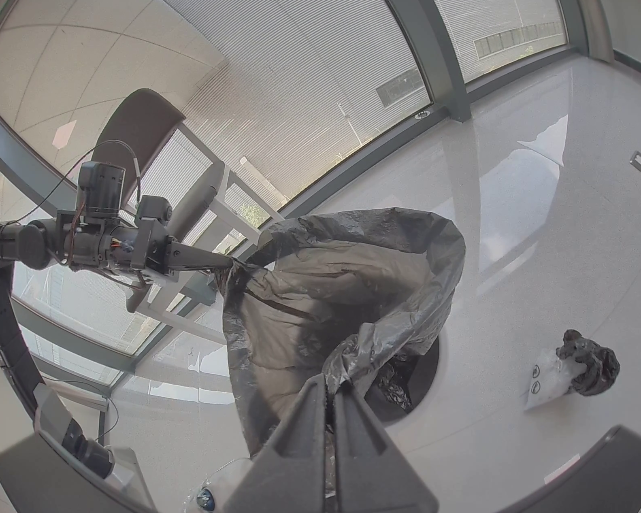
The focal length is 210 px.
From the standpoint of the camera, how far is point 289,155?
2.701ft

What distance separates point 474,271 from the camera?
41.4cm

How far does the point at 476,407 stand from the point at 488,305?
0.212 meters

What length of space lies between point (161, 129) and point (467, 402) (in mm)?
1021

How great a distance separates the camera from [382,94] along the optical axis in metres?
0.715

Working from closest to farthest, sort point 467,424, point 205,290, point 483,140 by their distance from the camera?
point 467,424
point 483,140
point 205,290

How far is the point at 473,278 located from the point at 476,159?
0.431m

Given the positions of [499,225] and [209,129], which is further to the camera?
[209,129]

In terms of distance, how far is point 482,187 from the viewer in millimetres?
495

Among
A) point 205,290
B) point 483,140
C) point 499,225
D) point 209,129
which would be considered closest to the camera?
point 499,225

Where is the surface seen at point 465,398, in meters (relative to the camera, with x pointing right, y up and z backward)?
(0.282, -0.273, -0.300)

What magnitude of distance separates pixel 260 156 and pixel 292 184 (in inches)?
7.50

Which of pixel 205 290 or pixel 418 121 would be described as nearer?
pixel 418 121

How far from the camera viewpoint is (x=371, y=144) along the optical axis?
82.7 centimetres

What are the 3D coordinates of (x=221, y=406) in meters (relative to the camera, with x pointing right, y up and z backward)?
(-0.381, -0.561, -0.631)

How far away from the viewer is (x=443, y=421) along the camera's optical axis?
29.8 centimetres

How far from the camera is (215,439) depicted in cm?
56.2

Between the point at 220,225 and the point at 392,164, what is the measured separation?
2.283 ft

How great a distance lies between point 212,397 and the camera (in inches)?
26.75

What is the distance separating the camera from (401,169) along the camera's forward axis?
28.67 inches

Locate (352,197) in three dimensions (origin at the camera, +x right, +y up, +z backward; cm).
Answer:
(12.7, 23.4, -80.6)

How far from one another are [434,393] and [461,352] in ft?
0.333

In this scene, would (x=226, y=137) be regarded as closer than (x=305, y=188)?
Yes
